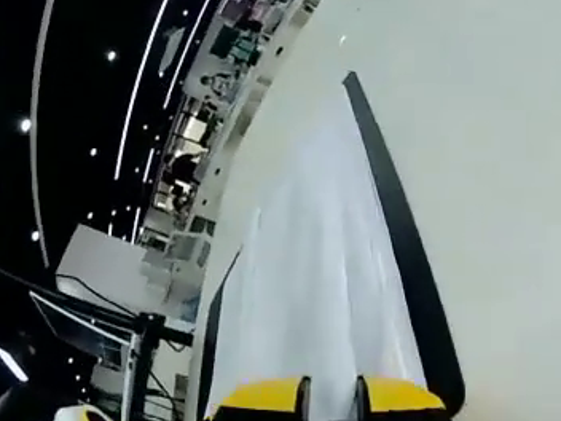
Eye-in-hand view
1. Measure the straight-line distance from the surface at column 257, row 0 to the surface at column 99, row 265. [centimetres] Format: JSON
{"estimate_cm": 446}
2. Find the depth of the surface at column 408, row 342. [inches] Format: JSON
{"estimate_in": 5}
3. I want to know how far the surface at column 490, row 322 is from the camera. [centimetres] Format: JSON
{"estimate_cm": 9}
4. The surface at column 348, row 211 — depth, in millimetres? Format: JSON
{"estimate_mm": 204}
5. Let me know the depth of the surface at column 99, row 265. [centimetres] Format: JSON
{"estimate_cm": 430}
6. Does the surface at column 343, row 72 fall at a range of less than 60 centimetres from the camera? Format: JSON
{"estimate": true}
